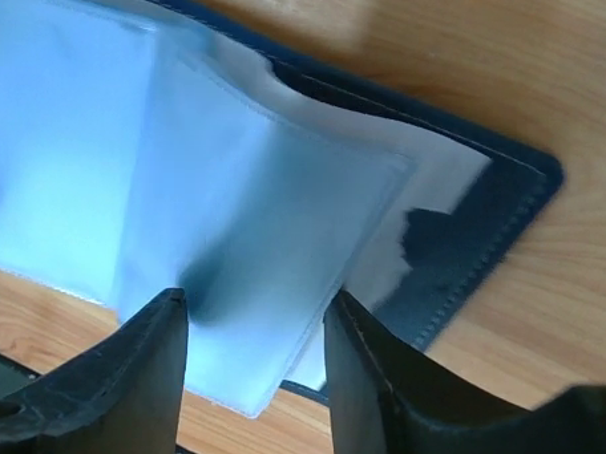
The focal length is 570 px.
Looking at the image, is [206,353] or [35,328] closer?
[206,353]

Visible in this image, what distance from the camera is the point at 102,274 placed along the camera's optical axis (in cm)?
16.3

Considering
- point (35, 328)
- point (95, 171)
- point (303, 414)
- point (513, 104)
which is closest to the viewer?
point (513, 104)

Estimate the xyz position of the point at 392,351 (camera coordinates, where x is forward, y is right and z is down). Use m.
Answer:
(0.098, 0.015, 0.021)

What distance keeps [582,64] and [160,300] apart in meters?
0.099

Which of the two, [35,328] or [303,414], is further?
[35,328]

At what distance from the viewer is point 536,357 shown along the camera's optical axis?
0.496 feet

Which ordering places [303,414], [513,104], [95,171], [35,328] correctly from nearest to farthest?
[513,104] → [95,171] → [303,414] → [35,328]

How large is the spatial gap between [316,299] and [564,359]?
65mm

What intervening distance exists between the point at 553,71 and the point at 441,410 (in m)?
0.073

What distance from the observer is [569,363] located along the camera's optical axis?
0.488 ft

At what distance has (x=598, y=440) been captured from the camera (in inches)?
1.35

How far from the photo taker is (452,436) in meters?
0.048

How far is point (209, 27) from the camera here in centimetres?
12.0

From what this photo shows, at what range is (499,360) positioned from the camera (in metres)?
0.155

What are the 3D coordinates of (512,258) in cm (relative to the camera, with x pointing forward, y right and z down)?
(13.7, 4.8, 0.7)

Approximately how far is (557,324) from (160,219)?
3.97 inches

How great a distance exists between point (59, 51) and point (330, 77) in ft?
0.199

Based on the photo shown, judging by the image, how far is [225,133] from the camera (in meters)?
0.122

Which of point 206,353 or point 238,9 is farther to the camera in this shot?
point 206,353

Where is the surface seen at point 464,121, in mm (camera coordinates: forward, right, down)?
(120, 33, -22)

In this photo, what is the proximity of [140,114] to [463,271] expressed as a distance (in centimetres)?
8.3

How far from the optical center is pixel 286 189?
0.124 metres
